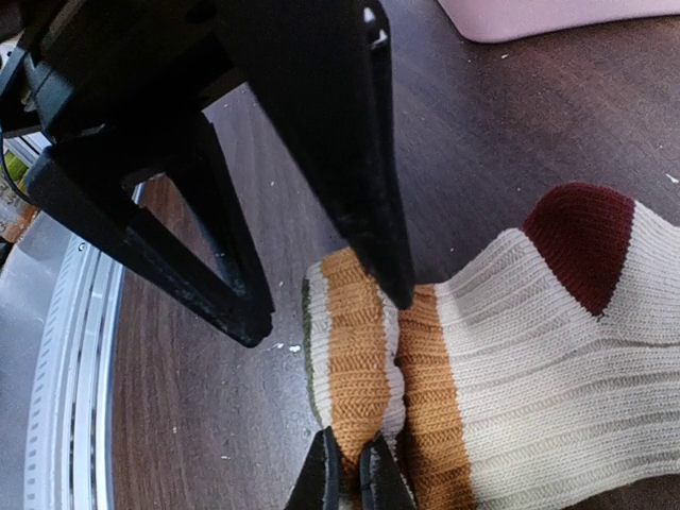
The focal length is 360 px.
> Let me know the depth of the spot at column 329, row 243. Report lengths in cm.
15.2 centimeters
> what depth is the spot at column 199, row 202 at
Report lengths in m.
0.107 meters
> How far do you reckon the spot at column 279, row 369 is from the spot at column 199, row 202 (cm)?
6.7 centimeters
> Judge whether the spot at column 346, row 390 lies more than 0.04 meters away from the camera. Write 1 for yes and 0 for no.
1
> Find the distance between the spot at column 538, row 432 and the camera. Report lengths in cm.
7.8 centimeters
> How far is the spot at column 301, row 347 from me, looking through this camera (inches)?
5.1 inches
